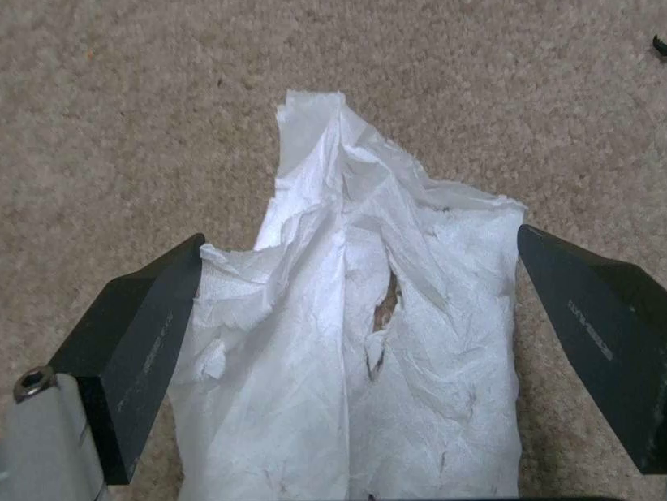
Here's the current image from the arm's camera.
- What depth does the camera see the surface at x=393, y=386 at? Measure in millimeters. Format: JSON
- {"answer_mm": 127}
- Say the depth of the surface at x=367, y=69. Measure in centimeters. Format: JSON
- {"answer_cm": 16.6}
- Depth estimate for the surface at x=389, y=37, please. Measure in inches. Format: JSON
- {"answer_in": 6.6}
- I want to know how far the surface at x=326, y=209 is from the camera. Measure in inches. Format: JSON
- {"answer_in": 5.4}
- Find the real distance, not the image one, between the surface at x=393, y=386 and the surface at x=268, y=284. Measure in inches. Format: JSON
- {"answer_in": 1.9}
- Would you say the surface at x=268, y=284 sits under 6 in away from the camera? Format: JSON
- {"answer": true}
